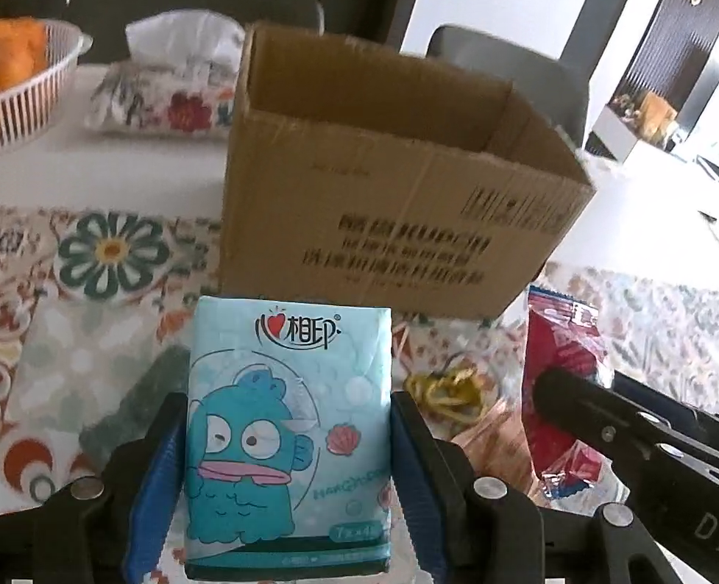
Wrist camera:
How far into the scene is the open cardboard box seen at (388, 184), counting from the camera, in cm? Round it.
approximately 25 centimeters

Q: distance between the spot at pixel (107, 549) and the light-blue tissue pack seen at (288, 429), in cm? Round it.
approximately 5 centimeters

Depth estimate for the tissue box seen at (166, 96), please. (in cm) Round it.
approximately 38 centimeters

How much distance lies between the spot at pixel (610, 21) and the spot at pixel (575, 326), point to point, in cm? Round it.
approximately 317 centimeters

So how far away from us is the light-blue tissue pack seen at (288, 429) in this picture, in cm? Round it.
approximately 10 centimeters

